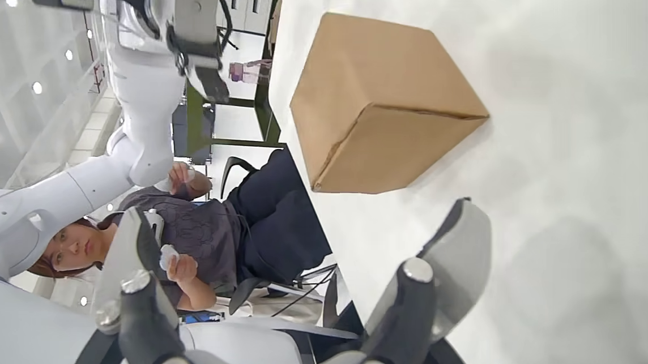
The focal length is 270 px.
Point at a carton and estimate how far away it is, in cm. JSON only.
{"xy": [379, 105], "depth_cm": 12.7}
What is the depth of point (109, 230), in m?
0.844
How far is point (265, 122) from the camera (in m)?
1.078
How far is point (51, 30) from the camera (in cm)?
497.8
